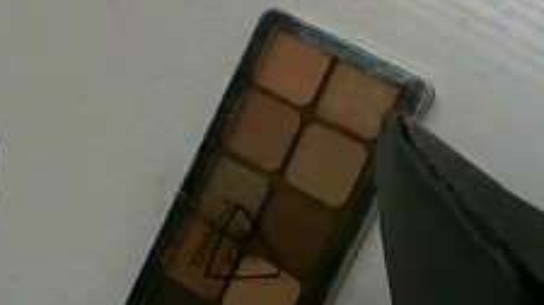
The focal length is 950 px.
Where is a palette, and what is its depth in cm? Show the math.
Position in the image: (267, 221)
Edges: (169, 212), (332, 291)
Size in the image = sqrt((332 - 169)^2 + (291 - 212)^2) = 181 px
Actual size: about 5.2 cm
Depth = focal length * actual size / size in the image = 950 * 5.2 / 181 = 27.3 cm
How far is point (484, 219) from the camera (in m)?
0.101
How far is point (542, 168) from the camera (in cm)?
24.9
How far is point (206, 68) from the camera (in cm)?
28.2
